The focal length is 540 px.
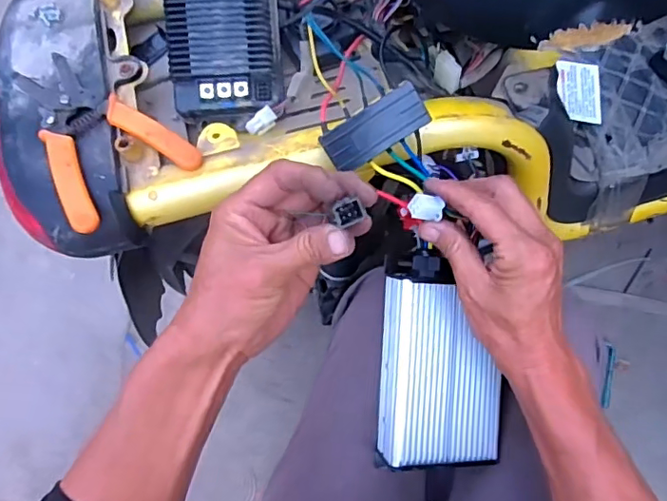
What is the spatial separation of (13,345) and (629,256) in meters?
1.10

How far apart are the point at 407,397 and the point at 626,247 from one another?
2.277ft

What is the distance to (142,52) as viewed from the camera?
545mm

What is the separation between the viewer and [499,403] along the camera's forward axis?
1.407 feet

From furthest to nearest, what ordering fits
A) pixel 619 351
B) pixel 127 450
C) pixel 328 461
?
pixel 619 351
pixel 328 461
pixel 127 450

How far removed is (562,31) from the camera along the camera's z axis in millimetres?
328

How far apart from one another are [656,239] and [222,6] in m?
0.82

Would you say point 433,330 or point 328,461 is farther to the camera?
point 328,461

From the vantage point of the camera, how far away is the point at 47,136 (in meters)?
0.43

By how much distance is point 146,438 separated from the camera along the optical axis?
35.3cm

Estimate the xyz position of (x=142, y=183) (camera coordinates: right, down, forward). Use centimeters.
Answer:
(-14.4, -5.1, 43.8)

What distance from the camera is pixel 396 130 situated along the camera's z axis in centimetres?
41.6

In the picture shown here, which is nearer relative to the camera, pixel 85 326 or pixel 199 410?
pixel 199 410

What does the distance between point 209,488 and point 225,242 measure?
2.269ft

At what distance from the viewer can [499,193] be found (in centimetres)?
36.4

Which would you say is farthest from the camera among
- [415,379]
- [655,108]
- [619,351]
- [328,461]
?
[619,351]

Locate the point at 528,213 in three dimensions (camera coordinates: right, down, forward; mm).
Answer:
(135, -25, 357)

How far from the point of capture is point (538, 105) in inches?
18.09

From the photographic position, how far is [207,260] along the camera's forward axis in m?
0.36

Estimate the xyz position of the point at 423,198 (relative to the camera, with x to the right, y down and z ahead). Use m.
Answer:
(0.064, -0.036, 0.370)

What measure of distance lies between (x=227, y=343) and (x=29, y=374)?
2.652 feet

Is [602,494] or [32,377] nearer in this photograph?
[602,494]

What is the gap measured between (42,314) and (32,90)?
0.68 metres
